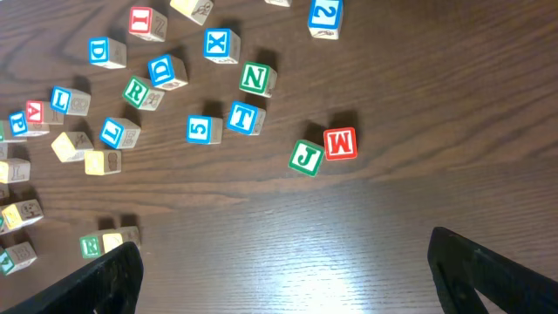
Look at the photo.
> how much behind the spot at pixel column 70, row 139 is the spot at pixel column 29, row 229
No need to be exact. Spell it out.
seven centimetres
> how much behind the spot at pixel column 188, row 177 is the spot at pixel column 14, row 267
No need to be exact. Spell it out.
five centimetres
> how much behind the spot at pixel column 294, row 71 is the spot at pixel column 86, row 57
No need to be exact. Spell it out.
seven centimetres
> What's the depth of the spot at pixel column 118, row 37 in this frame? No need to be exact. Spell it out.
thirty-seven centimetres
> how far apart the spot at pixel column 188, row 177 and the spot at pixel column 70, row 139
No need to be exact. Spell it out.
seventeen centimetres
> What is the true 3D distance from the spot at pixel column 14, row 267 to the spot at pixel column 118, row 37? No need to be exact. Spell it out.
thirty-seven centimetres
